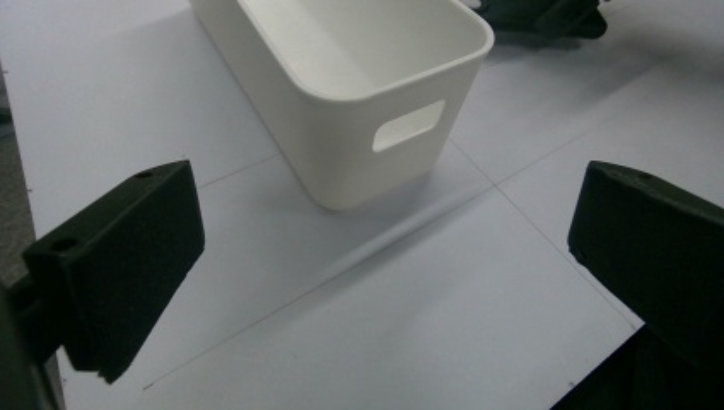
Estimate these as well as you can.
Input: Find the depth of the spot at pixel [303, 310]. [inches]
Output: 7.5 in
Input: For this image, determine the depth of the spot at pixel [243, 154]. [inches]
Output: 9.6 in
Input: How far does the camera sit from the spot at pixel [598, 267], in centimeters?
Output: 8.2 cm
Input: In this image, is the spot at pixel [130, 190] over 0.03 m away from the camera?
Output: yes
